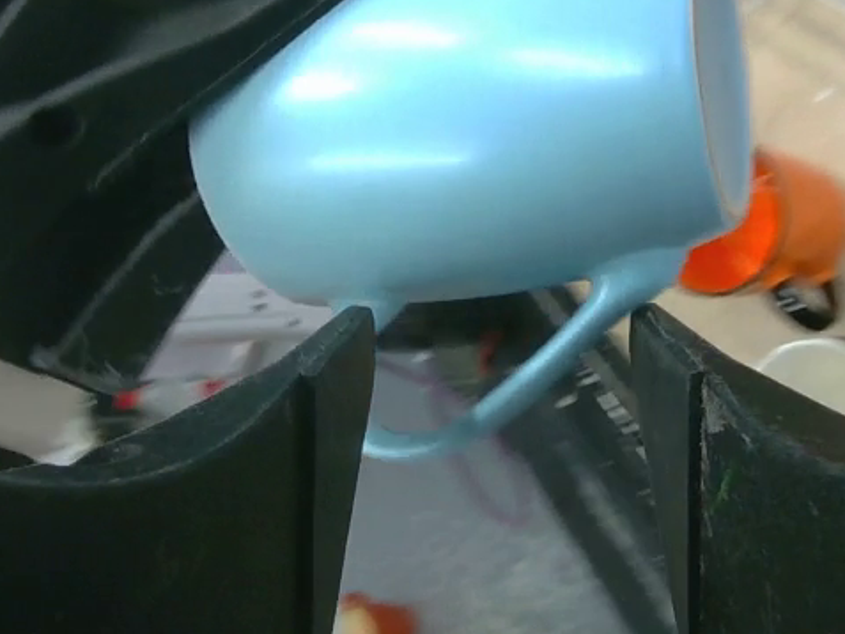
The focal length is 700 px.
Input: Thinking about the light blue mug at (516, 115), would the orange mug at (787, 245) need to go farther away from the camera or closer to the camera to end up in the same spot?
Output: closer
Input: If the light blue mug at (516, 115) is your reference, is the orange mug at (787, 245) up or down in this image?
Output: down
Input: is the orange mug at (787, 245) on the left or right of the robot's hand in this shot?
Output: right
